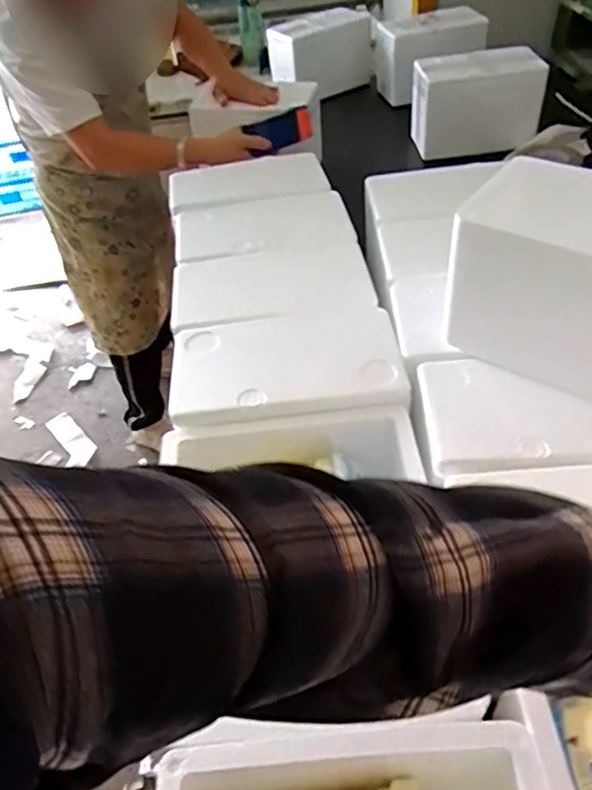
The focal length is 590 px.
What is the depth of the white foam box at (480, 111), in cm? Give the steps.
Edge pixels: (411, 102), (543, 102)
Physical span ≈ 28.9 cm
Apparent span = 543 − 411 = 132 px
Distance = focal length × physical span / apparent span = 590 × 28.9 / 132 = 129.2 cm
